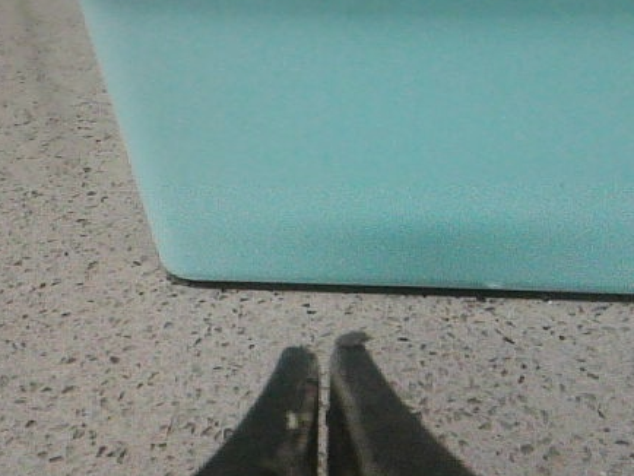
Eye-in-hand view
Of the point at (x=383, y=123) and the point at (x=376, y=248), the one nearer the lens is the point at (x=383, y=123).
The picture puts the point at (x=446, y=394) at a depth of 17.7cm.
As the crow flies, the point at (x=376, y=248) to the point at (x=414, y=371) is 3.4cm.
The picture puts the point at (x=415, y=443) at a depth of 8.2cm.
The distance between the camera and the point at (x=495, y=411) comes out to 17.2cm.
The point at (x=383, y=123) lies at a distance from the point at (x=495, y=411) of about 7.3cm.
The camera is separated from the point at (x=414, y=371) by 18.3cm.
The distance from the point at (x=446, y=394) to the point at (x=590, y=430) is 3.3cm.
